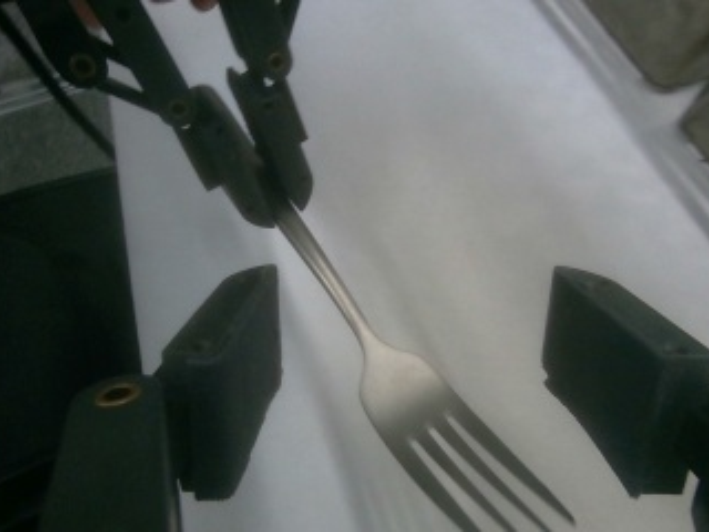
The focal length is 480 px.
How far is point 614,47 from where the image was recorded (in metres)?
0.252

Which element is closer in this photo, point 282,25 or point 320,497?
point 282,25

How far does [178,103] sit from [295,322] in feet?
0.321

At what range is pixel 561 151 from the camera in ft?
0.738

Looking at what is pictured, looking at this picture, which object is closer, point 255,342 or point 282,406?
point 255,342

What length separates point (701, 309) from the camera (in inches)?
7.37

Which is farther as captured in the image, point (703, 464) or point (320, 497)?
point (320, 497)

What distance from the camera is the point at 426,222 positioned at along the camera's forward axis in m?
0.212

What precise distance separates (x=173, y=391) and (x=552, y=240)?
0.178 metres

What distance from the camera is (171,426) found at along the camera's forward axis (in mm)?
69

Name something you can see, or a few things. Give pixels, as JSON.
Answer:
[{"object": "fork", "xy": [399, 389]}]

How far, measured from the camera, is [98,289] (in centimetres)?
25.6

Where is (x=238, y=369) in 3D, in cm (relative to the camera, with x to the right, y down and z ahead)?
(-1.8, 1.6, 7.5)

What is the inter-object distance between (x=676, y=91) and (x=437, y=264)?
158mm

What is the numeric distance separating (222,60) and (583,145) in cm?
19.2

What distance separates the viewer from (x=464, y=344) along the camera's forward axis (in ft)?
0.614

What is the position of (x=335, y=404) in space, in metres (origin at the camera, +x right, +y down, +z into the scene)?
(-0.007, 0.052, 0.180)

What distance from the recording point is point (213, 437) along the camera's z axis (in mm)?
70
